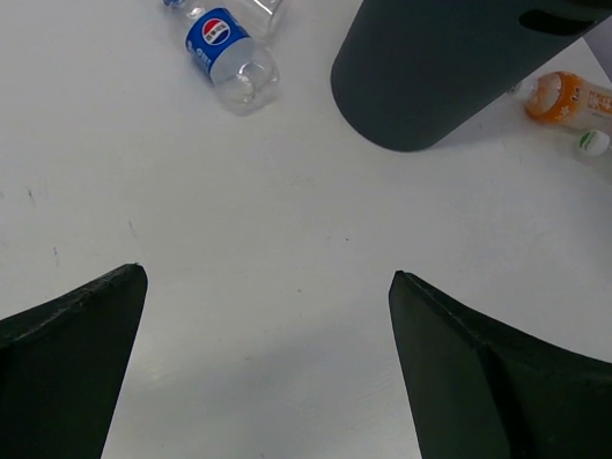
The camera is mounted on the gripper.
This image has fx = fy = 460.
Distance from the bin at <445, 51> to the point at <514, 109>, in metres?
0.287 meters.
distance from the blue-label bottle at <220, 45> to the point at <240, 58>, in metres?
0.022 meters.
If I'm looking through this camera, how far away is the bin at <445, 51>, in metres?
0.375 meters.
How much distance separates the camera from the point at <240, 58>, in metres?
0.427 meters.
So how far away from us is the blue-label bottle at <220, 45> in this picture, in metres?
0.424 meters.
From the camera's point of view, which is nearer: the point at <213, 439> or the point at <214, 17>?
The point at <213, 439>.
dist the point at <443, 398> to the point at <580, 261>, in metres?
0.543 meters.
So how far away from us is the point at <443, 398> in this picture, in metres?
0.101 meters.
